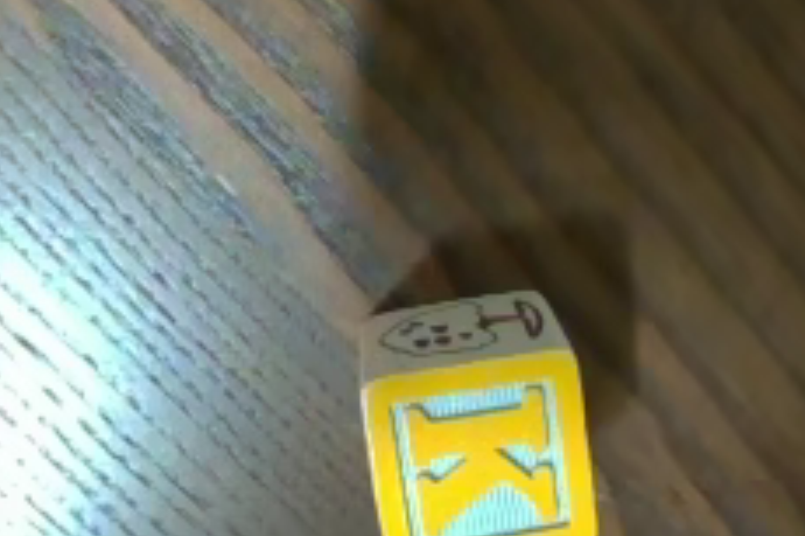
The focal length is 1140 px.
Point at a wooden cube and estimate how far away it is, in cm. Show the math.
Position in the image: (474, 401)
Edge pixels: (370, 447), (582, 417)
Apparent size = sqrt((582 - 370)^2 + (447 - 417)^2) = 214 px
True size: about 2.9 cm
Depth = focal length * true size / apparent size = 1140 * 2.9 / 214 = 15.4 cm
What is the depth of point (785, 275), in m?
0.185
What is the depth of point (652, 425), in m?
0.189
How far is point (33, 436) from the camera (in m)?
0.182
